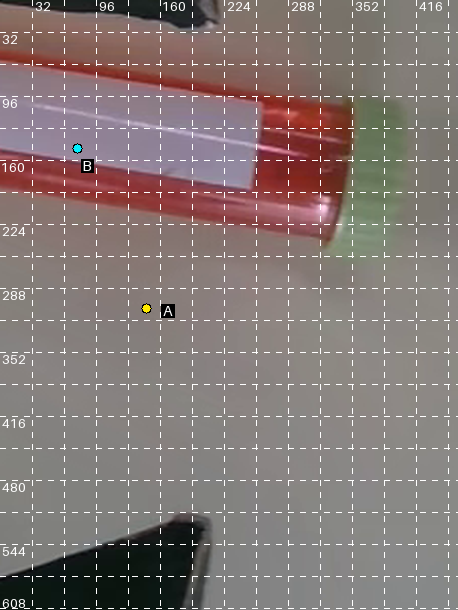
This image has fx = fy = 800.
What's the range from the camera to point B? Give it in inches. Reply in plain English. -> Judging by eye, point B is 6.5 inches from the camera.
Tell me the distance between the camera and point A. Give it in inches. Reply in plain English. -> Relative to the camera, point A sits at a depth of 7.8 inches.
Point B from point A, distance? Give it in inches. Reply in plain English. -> Between point B and point A, the distance is 1.9 inches.
